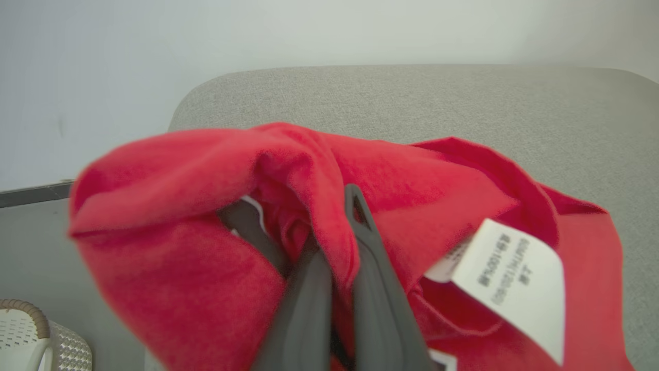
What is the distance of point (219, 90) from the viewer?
0.22 metres

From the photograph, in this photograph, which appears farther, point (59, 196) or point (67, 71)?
point (59, 196)

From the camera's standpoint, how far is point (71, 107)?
1.321ft

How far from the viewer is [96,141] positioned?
1.542 ft

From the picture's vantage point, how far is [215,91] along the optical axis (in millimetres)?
225

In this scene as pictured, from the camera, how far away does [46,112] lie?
39.9 cm

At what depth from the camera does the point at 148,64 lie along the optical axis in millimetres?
372

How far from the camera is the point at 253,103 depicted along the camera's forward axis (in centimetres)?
20.7

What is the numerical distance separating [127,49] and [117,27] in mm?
31

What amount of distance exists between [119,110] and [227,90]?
345 millimetres

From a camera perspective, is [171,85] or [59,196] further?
[59,196]

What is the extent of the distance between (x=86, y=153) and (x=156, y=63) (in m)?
0.28

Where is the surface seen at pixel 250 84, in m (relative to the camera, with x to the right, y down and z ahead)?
(-0.070, -0.087, 0.222)

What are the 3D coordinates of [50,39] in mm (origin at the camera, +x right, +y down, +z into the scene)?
(-372, -192, 314)

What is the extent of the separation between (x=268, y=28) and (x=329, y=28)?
0.09 meters

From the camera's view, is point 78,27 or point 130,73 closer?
point 78,27

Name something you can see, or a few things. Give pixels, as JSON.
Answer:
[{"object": "clothing", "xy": [180, 267]}]

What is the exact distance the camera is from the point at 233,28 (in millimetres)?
354
